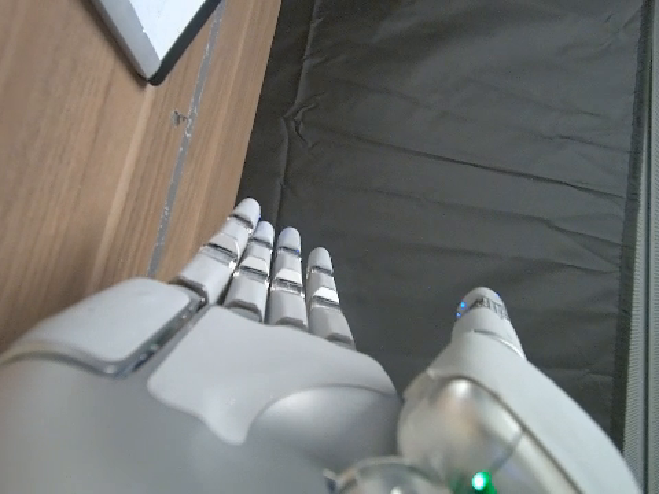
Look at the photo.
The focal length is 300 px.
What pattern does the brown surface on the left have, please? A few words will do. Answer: Streaky wood grain
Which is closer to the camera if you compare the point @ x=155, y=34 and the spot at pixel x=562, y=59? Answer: point @ x=155, y=34
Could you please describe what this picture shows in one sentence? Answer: A pale grey robotic hand with its fingers extended is seen from its wrist, beside a brown wood-grain surface and in front of a creased dark sheet, with the corner of a white, dark-edged object at the top left.
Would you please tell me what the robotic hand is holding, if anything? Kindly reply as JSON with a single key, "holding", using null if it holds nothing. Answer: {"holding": null}
